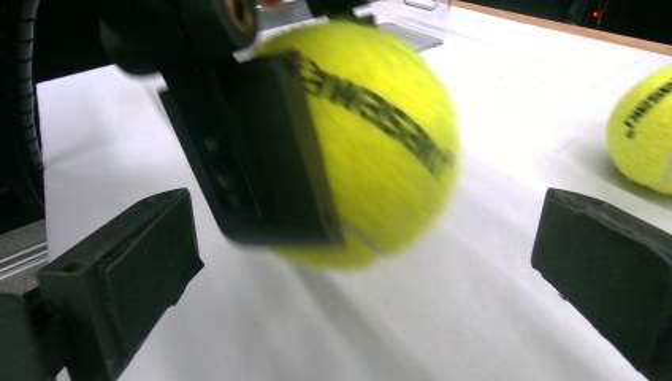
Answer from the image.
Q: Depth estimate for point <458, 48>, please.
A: 35.3 cm.
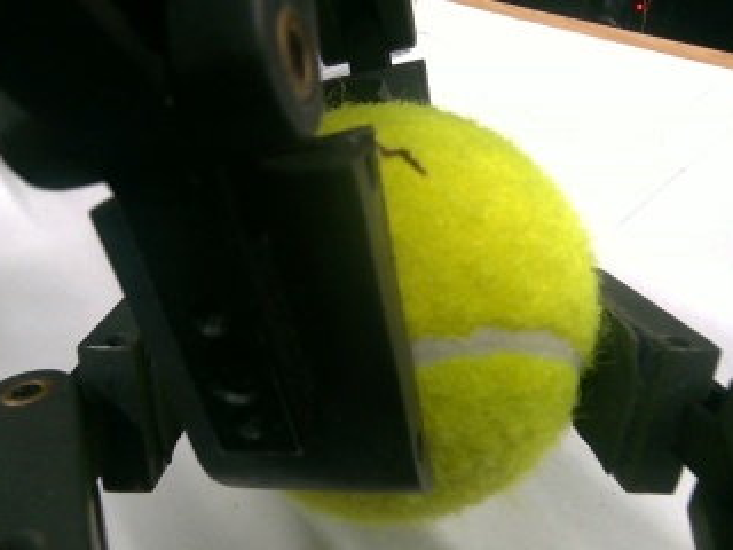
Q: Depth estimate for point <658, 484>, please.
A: 7.0 cm.
